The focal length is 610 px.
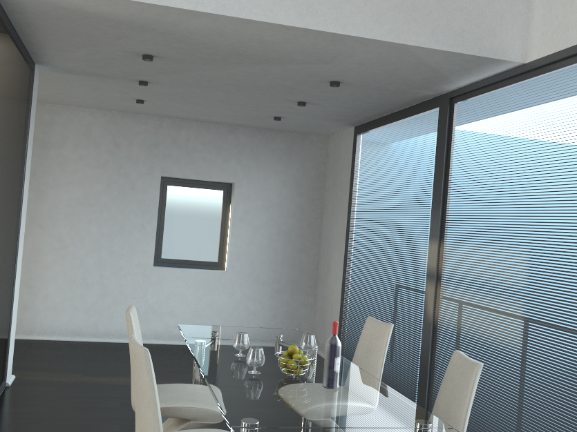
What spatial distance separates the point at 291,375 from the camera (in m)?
3.19

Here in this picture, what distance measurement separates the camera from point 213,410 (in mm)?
3389

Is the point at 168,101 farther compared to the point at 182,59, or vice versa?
the point at 168,101

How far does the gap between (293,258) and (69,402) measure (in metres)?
3.56

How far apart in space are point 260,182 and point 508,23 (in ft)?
13.3

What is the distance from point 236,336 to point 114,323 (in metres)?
3.99

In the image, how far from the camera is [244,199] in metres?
7.52

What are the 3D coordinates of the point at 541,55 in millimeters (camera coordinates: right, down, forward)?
(1583, -1007, 3900)

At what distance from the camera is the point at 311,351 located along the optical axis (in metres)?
3.89

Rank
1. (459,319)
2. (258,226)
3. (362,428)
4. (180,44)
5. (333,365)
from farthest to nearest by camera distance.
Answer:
(258,226), (459,319), (180,44), (333,365), (362,428)

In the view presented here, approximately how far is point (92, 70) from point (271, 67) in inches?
63.6

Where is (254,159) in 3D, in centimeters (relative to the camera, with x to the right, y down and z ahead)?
(-42, -70, 755)

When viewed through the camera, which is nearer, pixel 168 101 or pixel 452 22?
pixel 452 22

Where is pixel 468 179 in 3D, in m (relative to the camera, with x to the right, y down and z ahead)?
(1.34, -0.28, 4.64)

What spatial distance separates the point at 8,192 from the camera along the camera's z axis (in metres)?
4.39

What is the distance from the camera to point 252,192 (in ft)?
24.7

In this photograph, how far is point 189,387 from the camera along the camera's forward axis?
3.73m

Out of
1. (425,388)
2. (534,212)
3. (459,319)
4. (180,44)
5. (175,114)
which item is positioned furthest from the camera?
(175,114)

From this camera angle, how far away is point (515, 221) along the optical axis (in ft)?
13.2

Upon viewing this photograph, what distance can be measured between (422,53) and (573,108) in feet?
3.18

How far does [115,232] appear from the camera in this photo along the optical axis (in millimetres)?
7107

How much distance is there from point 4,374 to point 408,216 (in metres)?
3.66

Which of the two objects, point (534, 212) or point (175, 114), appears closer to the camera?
point (534, 212)
